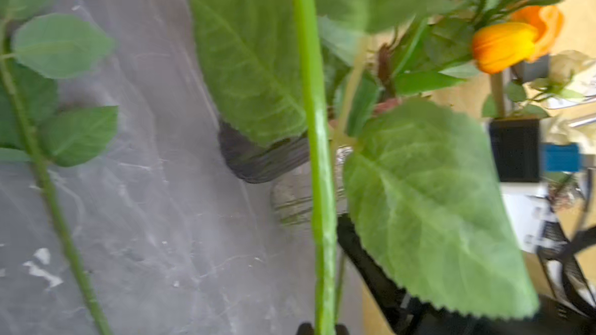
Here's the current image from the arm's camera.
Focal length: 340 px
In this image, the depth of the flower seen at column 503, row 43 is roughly 26.0 cm.
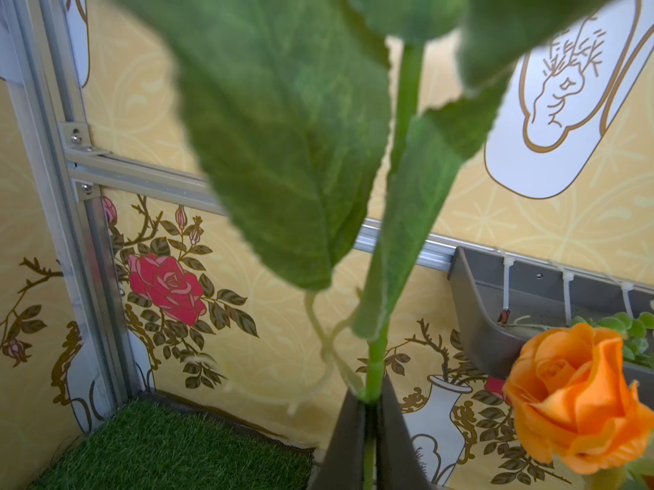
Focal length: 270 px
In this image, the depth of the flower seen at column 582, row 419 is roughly 12.6 cm.
